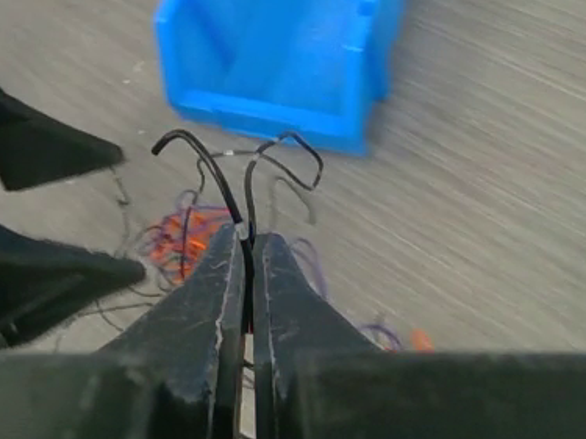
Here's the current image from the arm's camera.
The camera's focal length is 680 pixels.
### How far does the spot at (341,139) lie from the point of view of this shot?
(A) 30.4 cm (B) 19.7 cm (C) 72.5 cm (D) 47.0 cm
(D) 47.0 cm

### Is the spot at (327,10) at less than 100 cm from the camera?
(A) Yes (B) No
(A) Yes

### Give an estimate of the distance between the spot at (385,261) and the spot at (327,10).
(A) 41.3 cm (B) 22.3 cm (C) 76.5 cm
(B) 22.3 cm

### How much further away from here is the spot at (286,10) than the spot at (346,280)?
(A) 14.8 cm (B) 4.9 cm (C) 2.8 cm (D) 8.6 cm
(D) 8.6 cm

